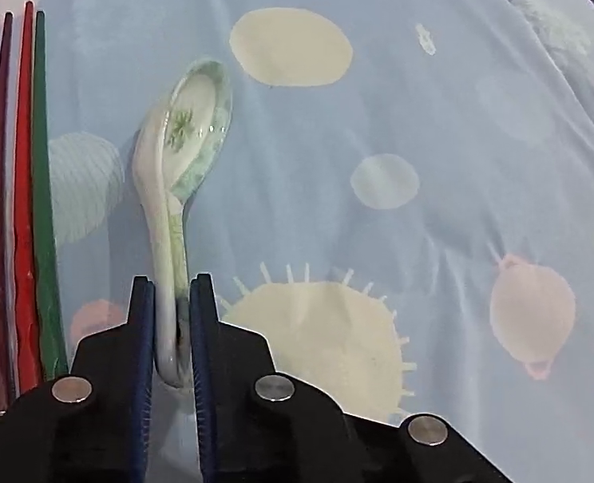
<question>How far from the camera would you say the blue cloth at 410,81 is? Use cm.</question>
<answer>Roughly 19.9 cm.</answer>
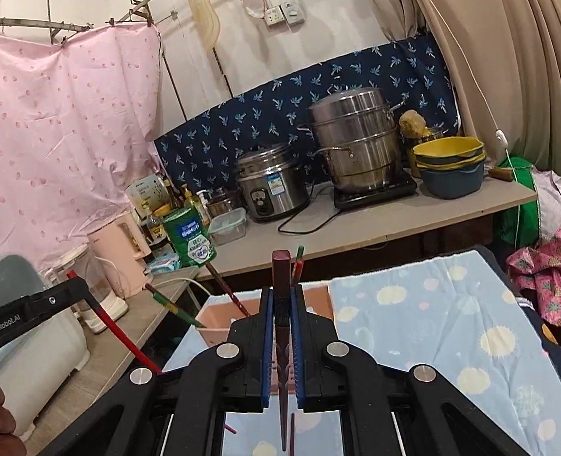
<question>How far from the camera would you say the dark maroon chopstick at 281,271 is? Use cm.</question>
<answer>Roughly 10.8 cm.</answer>
